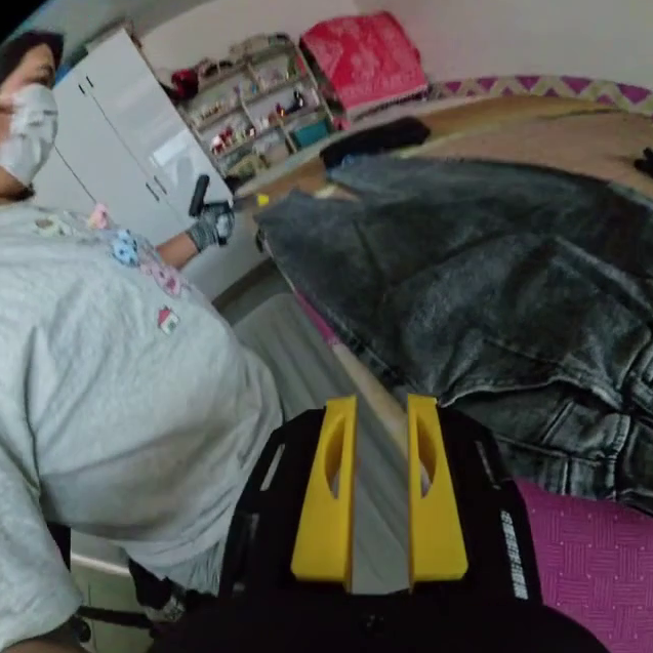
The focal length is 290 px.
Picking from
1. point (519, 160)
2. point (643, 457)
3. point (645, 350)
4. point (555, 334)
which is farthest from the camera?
point (519, 160)

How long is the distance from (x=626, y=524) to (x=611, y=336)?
0.548ft

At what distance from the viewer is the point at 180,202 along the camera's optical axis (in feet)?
8.112

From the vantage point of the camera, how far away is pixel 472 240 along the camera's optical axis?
40.6 centimetres

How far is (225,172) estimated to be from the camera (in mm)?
2980

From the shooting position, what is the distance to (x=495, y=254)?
35.4 centimetres

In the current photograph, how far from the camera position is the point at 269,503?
0.069m

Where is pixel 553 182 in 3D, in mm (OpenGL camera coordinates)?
(407, 311, -429)

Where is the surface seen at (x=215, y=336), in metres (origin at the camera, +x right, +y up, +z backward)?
(-0.189, -0.011, -0.491)

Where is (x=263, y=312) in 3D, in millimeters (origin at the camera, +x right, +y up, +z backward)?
(-203, 51, -961)

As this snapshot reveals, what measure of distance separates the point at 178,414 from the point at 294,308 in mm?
537

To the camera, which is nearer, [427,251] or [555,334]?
[555,334]

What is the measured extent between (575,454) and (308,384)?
0.544 metres

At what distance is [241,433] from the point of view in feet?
1.543

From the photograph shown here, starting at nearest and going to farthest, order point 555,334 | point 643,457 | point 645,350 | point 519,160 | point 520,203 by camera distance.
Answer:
point 643,457 → point 645,350 → point 555,334 → point 520,203 → point 519,160

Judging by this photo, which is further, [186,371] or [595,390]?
[186,371]

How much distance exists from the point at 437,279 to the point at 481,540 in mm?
370

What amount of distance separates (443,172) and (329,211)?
12.20 inches

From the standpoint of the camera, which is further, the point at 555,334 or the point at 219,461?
the point at 219,461

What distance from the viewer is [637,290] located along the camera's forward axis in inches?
7.79

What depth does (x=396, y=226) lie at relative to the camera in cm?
55.4

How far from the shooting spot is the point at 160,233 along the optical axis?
254.2 cm

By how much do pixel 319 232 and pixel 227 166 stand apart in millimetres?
2938
